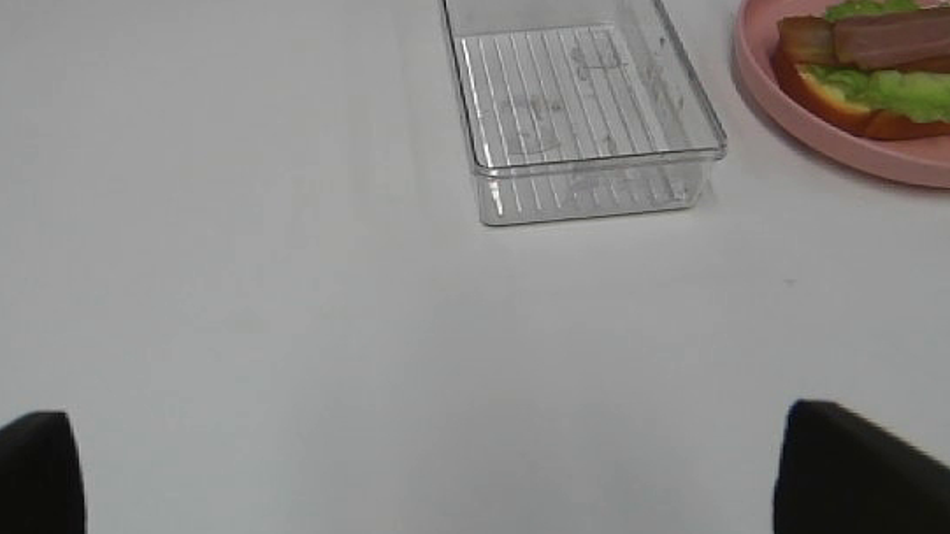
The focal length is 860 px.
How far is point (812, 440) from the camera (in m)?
0.11
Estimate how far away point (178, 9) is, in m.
0.61
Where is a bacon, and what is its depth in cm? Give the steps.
Location: (882, 41)
Edges: (912, 13), (917, 61)
Size in the image = √((917 - 912)² + (61 - 13)²) = 48 px
Actual size ≈ 2.9 cm
Distance from the camera = focal length · actual size / size in the image = 860 · 2.9 / 48 = 52.0 cm
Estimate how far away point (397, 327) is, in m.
0.43
